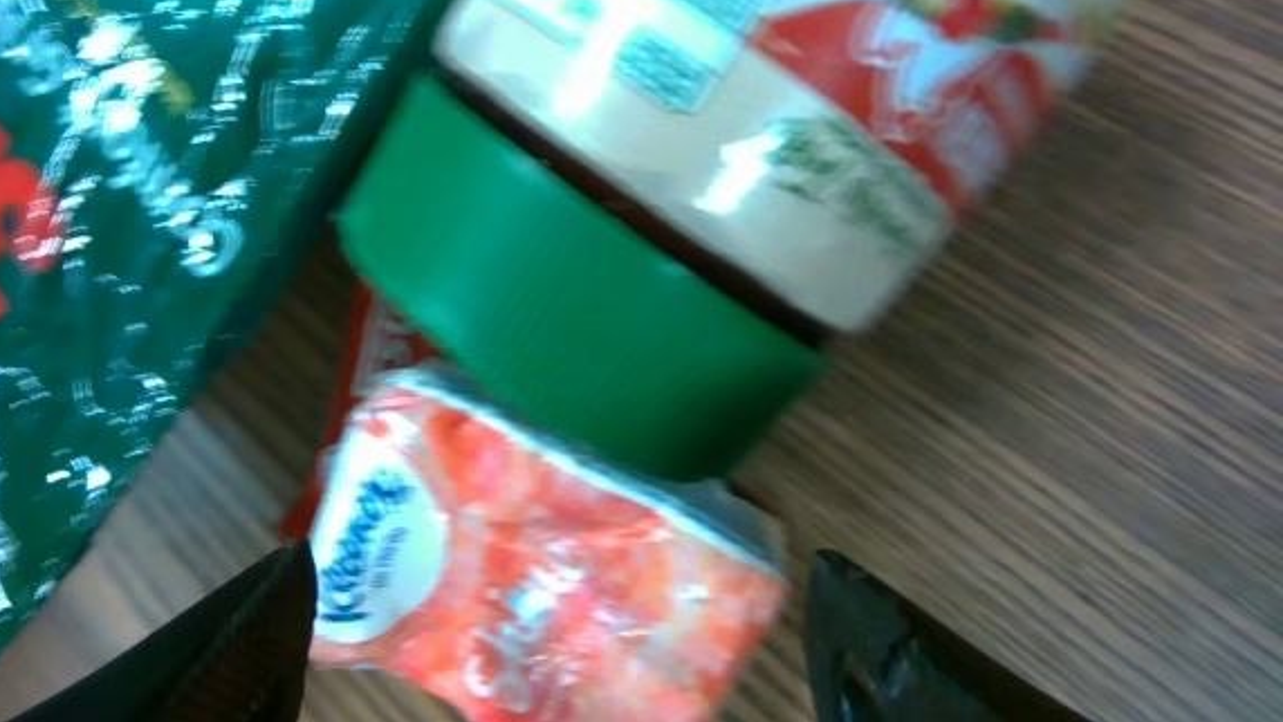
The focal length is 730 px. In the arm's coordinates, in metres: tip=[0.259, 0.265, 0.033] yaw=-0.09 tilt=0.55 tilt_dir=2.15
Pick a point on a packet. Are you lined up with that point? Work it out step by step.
Packet: pixel (557, 586)
Going straight down, the gripper lands at: (601, 543)
Offset right in the image: about -0.008 m
Offset up in the image: about -0.008 m
Image right, in the arm's axes = (cos(yaw), sin(yaw)) = (cos(-0.09), sin(-0.09)) = (0.996, -0.090)
Image up, in the arm's axes = (-sin(yaw), cos(yaw)) = (0.090, 0.996)
Move = offset right * image right + offset up * image up = -0.008 * (0.996, -0.090) + (-0.008) * (0.090, 0.996) = (-0.009, -0.007) m
New position = tip + move = (0.259, 0.265) + (-0.009, -0.007) = (0.250, 0.258) m
Length of the move = sqrt((-0.009)^2 + (-0.007)^2) = 0.011 m
Lined up (within 0.02 m)? 0.011 < 0.02, so yes
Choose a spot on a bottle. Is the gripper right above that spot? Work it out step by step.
Bottle: pixel (748, 93)
Going straight down, the gripper lands at: (601, 543)
Offset right in the image: about 0.025 m
Offset up in the image: about 0.056 m
Image right, in the arm's axes = (cos(yaw), sin(yaw)) = (cos(-0.09), sin(-0.09)) = (0.996, -0.090)
Image up, in the arm's axes = (-sin(yaw), cos(yaw)) = (0.090, 0.996)
Move = offset right * image right + offset up * image up = 0.025 * (0.996, -0.090) + 0.056 * (0.090, 0.996) = (0.030, 0.054) m
New position = tip + move = (0.259, 0.265) + (0.030, 0.054) = (0.289, 0.319) m
Length of the move = sqrt(0.030^2 + 0.054^2) = 0.062 m
Lined up (within 0.02 m)? 0.062 >= 0.02, so no
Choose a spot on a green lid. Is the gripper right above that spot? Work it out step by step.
Green lid: pixel (613, 350)
Going straight down, the gripper lands at: (601, 543)
Offset right in the image: about 0.011 m
Offset up in the image: about 0.032 m
Image right, in the arm's axes = (cos(yaw), sin(yaw)) = (cos(-0.09), sin(-0.09)) = (0.996, -0.090)
Image up, in the arm's axes = (-sin(yaw), cos(yaw)) = (0.090, 0.996)
Move = offset right * image right + offset up * image up = 0.011 * (0.996, -0.090) + 0.032 * (0.090, 0.996) = (0.014, 0.031) m
New position = tip + move = (0.259, 0.265) + (0.014, 0.031) = (0.273, 0.296) m
Length of the move = sqrt(0.014^2 + 0.031^2) = 0.034 m
Lined up (within 0.02 m)? 0.034 >= 0.02, so no
